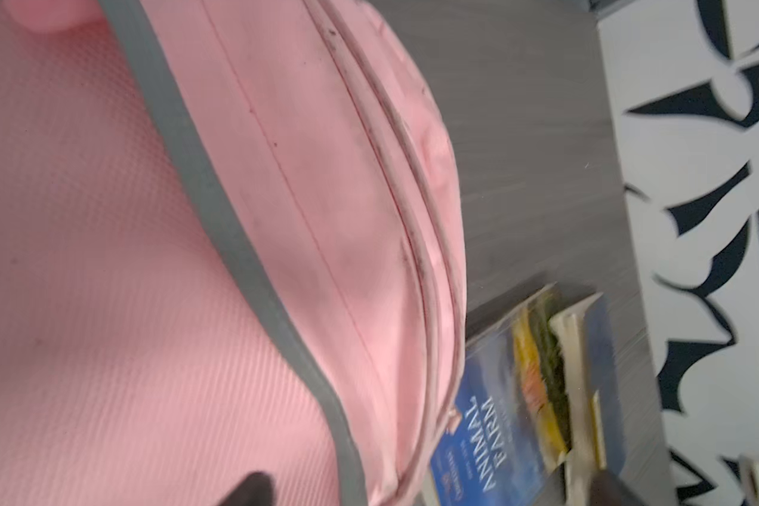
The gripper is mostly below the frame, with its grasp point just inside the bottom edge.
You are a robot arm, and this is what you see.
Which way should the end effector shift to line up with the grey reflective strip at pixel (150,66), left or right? The answer is left.
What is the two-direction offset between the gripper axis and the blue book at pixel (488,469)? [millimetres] The in-plane displacement from the gripper axis to the blue book at pixel (488,469) amounts to 53 mm right and 186 mm down.
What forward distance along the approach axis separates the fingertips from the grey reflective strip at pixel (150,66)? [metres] 0.082 m ahead.
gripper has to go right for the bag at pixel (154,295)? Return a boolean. false
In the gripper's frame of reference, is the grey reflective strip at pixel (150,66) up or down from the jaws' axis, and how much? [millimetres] The up/down move of the end effector in its own frame that lines it up with the grey reflective strip at pixel (150,66) is 85 mm up.
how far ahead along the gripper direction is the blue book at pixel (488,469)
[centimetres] Approx. 15.5 cm.
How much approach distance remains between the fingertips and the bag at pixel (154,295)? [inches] Around 2.4 in forward.
